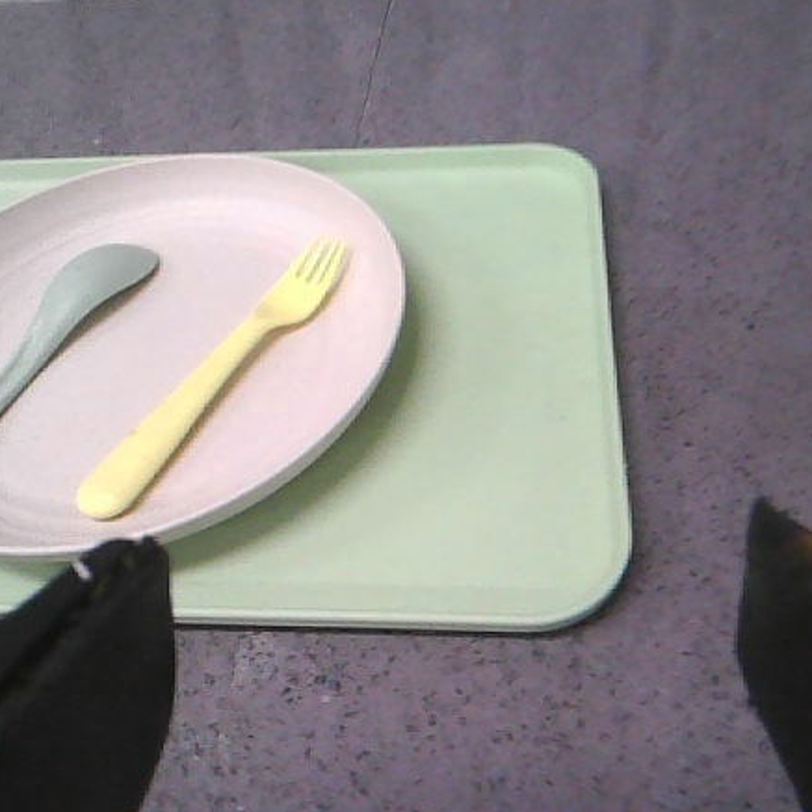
Laterally, the plate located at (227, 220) lies away from the gripper tips by 0.105 metres left.
To line the gripper up with the light-green tray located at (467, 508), it needs to move 0.009 metres right.
The light-green tray appears at a camera distance of 0.326 metres.
Seen from the wrist camera, the fork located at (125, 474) is offset from the fingertips by 0.118 metres left.
From the hand's current position, the spoon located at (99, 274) is to the left.
